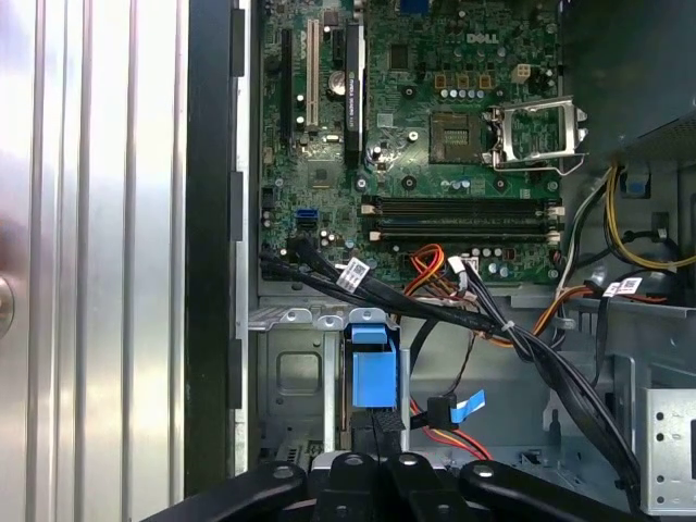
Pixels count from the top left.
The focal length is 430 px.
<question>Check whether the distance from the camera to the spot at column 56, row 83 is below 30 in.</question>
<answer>Yes</answer>
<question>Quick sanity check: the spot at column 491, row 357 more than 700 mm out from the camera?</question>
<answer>No</answer>
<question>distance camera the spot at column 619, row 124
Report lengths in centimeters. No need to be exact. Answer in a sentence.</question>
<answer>From where the picture was taken, the spot at column 619, row 124 is about 29 cm away.</answer>
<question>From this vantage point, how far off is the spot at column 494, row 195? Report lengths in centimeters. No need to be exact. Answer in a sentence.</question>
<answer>The spot at column 494, row 195 has a depth from the camera of 35 cm.</answer>
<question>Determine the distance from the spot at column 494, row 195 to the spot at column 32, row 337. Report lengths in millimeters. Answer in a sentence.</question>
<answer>The actual distance between the spot at column 494, row 195 and the spot at column 32, row 337 is close to 405 mm.</answer>
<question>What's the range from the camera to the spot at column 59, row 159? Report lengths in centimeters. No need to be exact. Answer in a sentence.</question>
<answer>The spot at column 59, row 159 is at a depth of 36 cm.</answer>
